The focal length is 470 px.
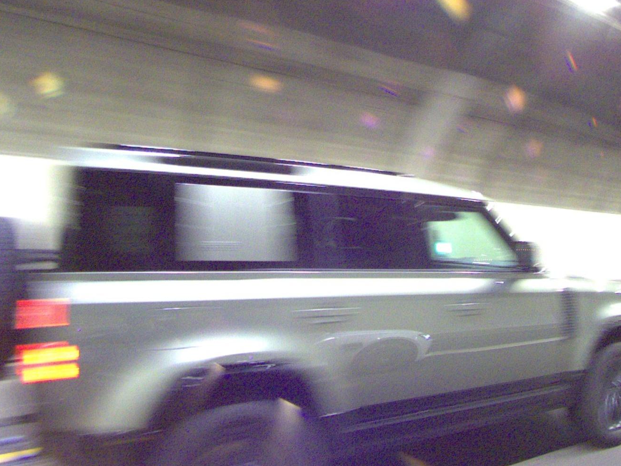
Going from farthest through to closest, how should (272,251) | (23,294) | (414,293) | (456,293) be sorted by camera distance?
1. (272,251)
2. (456,293)
3. (414,293)
4. (23,294)

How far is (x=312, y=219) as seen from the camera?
8.43 feet

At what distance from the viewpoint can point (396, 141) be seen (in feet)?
46.1

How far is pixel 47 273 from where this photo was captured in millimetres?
1883

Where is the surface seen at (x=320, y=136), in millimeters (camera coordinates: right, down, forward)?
(314, -2576, 12968)

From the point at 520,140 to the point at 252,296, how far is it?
1591 centimetres

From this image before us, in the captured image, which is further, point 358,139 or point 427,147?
point 427,147

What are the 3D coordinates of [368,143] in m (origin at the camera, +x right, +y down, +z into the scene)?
(1.72, -2.54, 13.69)

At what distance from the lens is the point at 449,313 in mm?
2689

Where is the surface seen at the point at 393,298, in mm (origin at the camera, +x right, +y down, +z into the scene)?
(459, 346, 2533)

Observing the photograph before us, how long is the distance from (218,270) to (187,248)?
172mm

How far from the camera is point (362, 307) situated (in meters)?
2.41

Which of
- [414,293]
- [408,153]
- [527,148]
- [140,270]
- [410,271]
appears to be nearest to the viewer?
[140,270]

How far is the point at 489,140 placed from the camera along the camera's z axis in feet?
50.5

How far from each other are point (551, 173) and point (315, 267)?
1806 cm

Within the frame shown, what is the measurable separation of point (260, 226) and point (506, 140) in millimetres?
14047

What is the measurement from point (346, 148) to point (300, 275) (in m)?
11.5

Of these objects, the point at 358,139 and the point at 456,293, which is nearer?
the point at 456,293

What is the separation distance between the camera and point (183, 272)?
206 cm

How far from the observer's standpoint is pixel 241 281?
2.19m

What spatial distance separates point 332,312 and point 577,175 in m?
19.6

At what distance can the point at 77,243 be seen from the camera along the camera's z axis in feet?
6.83
